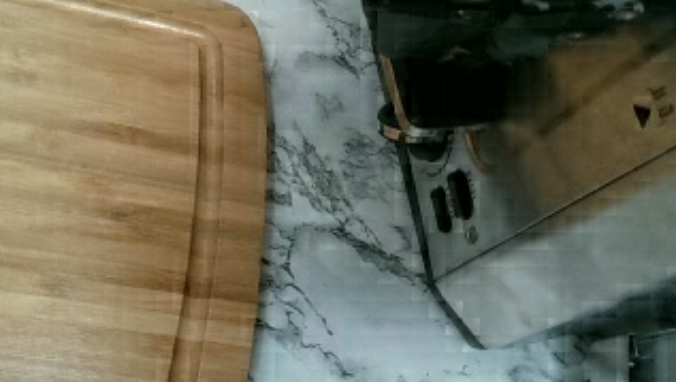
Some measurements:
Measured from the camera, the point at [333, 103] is 28.9 cm away.
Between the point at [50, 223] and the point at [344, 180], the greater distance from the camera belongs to the point at [344, 180].
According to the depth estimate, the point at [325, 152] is 28.0 cm from the camera.
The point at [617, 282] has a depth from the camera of 16.7 cm.
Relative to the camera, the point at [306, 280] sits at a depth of 25.8 cm.
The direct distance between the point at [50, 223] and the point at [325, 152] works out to 11.2 cm.
